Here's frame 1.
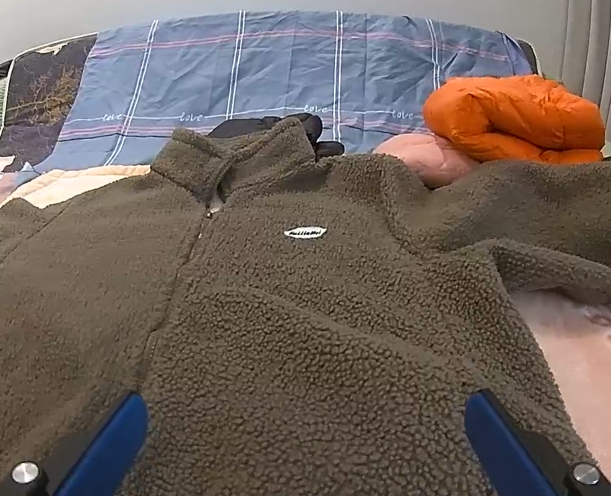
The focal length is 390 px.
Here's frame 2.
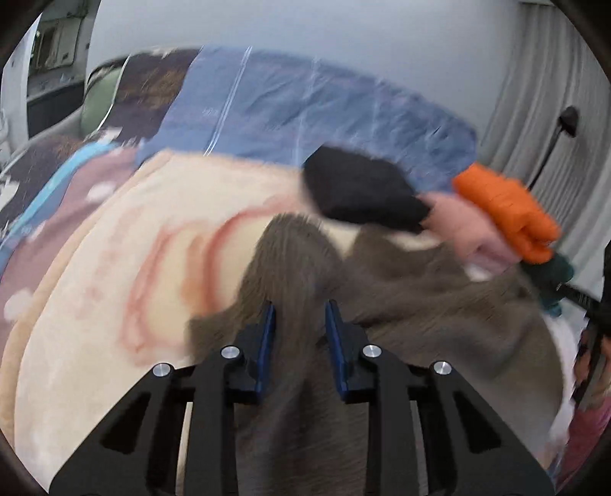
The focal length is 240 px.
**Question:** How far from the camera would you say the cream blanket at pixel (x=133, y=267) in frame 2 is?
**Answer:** That's 23 centimeters.

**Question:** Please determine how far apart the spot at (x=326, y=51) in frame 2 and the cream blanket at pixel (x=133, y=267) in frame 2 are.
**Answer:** Best guess: 116 centimeters.

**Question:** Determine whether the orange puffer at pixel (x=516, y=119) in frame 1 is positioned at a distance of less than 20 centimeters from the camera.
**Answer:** no

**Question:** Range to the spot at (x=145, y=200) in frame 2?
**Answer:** Somewhere near 35 centimeters.

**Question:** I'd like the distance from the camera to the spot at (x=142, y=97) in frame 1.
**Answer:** That's 106 centimeters.

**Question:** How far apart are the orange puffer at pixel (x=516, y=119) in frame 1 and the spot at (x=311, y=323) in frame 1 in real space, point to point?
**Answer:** Approximately 34 centimeters.

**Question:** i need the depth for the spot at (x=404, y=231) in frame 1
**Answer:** Looks like 37 centimeters.

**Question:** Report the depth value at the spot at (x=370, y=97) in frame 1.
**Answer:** Depth: 107 centimeters.

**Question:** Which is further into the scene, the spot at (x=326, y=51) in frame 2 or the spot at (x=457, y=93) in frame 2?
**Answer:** The spot at (x=457, y=93) in frame 2 is the more distant one.

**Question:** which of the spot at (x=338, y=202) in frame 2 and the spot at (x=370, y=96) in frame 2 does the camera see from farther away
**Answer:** I'd go with the spot at (x=370, y=96) in frame 2.

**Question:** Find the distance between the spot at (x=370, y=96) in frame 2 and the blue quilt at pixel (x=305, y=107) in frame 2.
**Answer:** Around 31 centimeters, point to point.

